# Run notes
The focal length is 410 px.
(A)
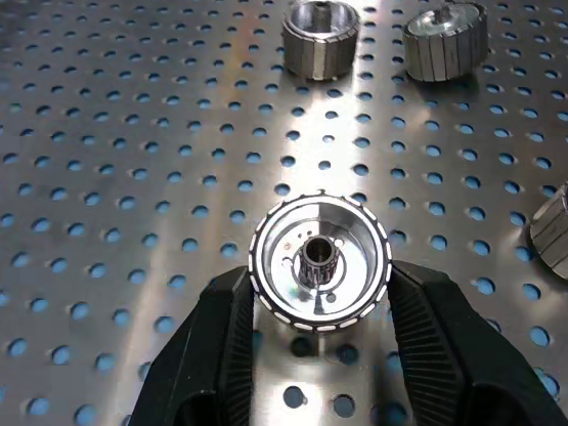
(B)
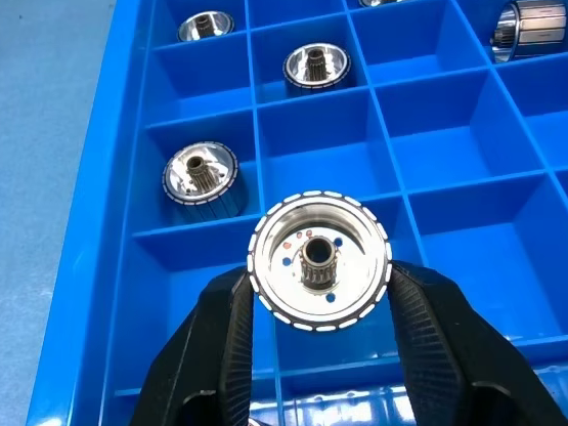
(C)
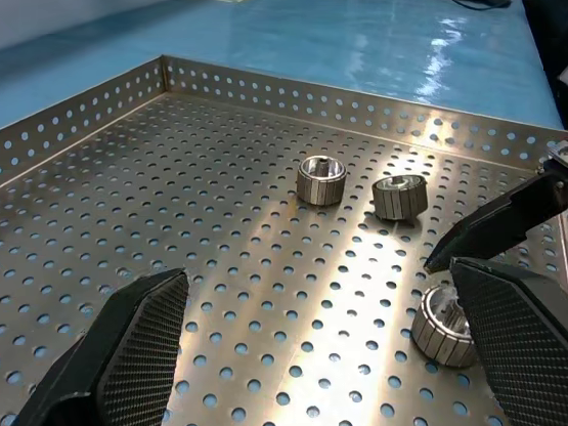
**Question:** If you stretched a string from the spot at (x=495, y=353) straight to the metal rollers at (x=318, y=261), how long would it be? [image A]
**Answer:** 2.1 inches

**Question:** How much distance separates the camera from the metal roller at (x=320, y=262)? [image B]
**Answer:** 4.1 inches

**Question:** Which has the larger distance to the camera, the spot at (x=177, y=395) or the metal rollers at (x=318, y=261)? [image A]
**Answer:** the metal rollers at (x=318, y=261)

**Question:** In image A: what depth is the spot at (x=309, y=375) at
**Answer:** 4.7 inches

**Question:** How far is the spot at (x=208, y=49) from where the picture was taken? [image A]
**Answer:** 8.7 inches

